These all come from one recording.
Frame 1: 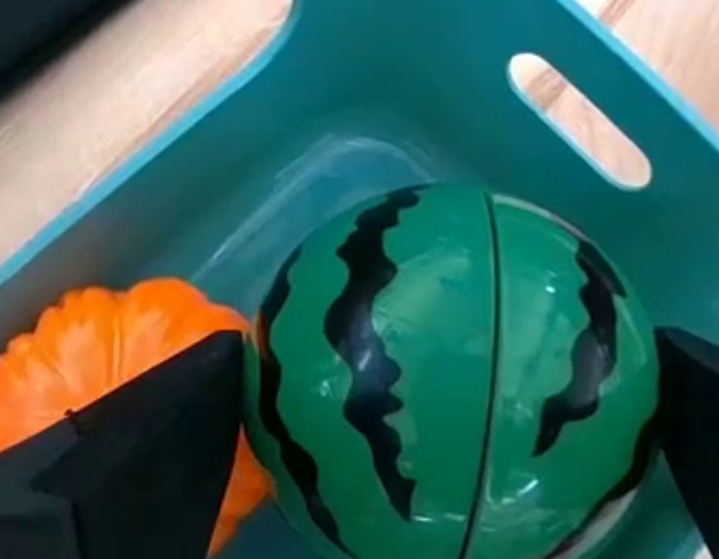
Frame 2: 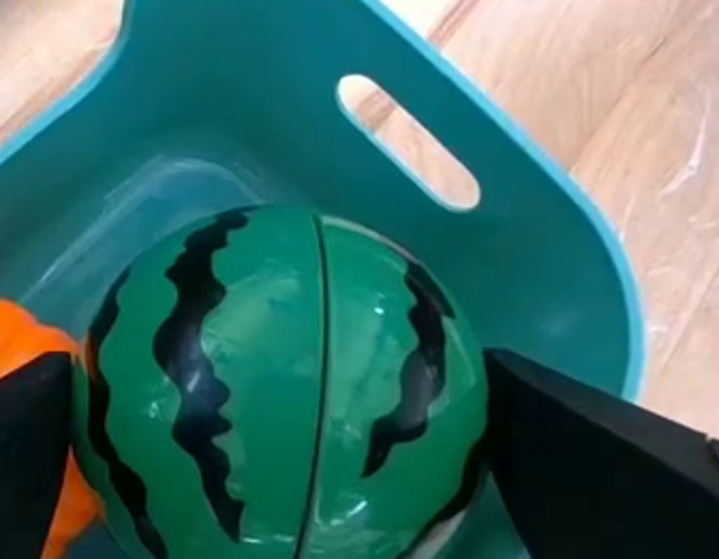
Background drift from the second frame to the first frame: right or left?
Right.
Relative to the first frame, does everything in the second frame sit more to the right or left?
Left.
